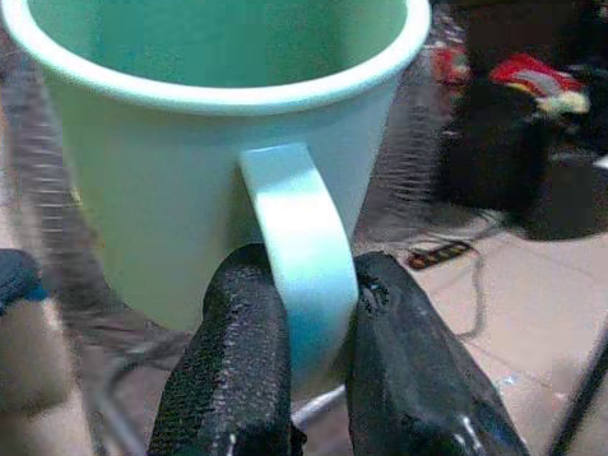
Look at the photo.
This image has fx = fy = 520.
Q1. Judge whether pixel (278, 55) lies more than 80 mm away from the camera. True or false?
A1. true

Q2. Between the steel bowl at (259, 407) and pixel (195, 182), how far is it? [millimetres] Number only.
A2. not found

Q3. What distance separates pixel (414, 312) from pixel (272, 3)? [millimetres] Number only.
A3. 95

